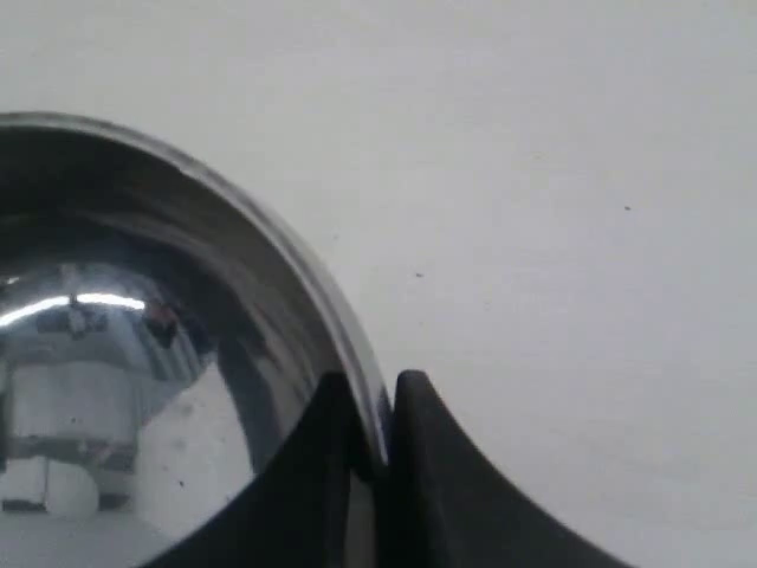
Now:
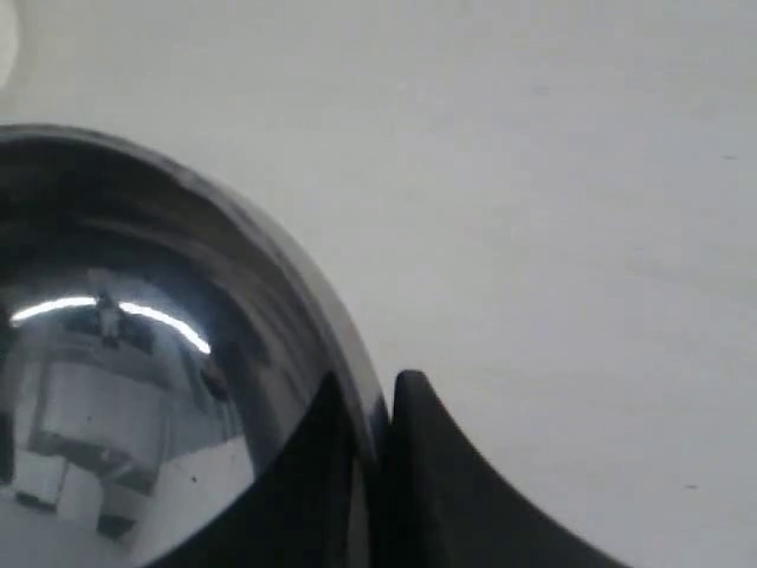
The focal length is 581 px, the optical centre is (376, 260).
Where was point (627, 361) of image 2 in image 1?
out of view
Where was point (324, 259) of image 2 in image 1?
out of view
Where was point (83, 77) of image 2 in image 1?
out of view
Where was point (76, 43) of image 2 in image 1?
out of view
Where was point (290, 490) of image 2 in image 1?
on the gripper
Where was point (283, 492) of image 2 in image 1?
on the gripper
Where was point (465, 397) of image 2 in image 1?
out of view
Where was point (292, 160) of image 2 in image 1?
out of view
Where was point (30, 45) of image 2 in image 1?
out of view
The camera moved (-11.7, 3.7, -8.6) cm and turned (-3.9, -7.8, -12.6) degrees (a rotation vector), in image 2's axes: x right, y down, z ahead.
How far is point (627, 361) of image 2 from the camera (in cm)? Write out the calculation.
Same point in image 1: out of view, so can't triangulate
Depth by eye ≈ 24.0 cm
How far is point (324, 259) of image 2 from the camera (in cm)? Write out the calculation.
Same point in image 1: out of view, so can't triangulate
Depth by eye ≈ 27.5 cm
